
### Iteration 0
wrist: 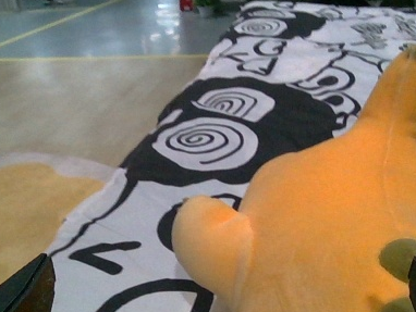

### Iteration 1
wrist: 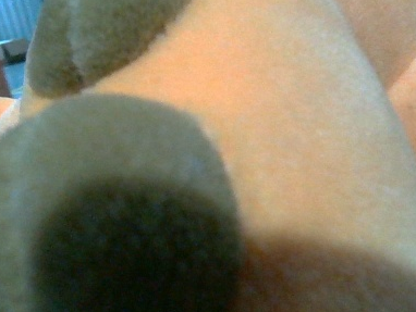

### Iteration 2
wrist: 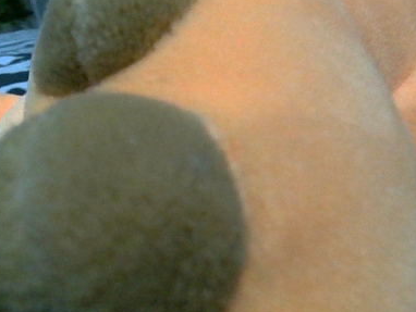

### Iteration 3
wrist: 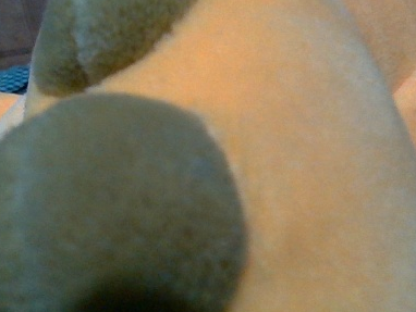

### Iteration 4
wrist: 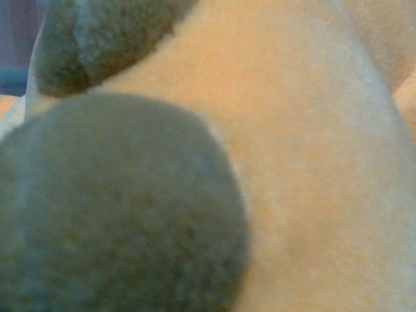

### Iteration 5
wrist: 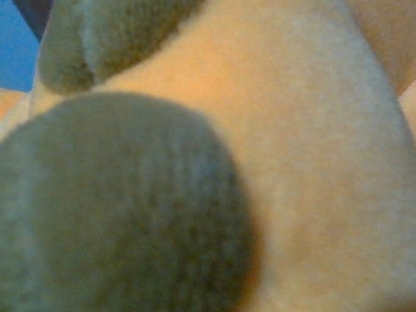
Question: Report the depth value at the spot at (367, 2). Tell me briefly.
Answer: Around 0.108m.

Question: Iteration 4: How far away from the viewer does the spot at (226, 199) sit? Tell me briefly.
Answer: Roughly 0.058m from the viewpoint.

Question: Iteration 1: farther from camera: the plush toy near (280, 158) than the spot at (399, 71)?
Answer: no

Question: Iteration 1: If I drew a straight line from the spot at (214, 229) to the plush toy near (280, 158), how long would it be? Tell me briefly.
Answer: Roughly 0.013m.

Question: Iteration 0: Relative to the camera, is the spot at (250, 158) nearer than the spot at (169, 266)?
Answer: no

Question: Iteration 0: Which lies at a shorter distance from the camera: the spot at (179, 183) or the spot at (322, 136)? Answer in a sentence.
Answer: That's the spot at (179, 183).

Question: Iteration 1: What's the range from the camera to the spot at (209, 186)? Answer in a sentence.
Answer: The camera is 0.056m from the spot at (209, 186).

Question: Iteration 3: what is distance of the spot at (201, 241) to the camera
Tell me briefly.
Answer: 0.066m.

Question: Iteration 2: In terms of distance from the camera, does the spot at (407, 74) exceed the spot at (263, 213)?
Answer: yes

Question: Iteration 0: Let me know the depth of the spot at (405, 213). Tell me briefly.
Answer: 0.174m, roughly.

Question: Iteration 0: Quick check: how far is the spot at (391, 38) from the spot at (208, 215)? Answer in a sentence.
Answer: It's about 0.872m.

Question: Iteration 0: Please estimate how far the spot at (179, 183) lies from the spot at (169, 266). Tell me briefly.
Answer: About 0.132m apart.

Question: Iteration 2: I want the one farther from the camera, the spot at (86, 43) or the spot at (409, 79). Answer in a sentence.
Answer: The spot at (409, 79) is more distant.

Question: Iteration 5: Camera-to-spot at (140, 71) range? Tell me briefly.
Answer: Around 0.062m.

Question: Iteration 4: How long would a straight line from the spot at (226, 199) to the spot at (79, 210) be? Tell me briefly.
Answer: Somewhere around 0.019m.

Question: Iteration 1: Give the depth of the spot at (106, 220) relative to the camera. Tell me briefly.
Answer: About 0.052m from the camera.

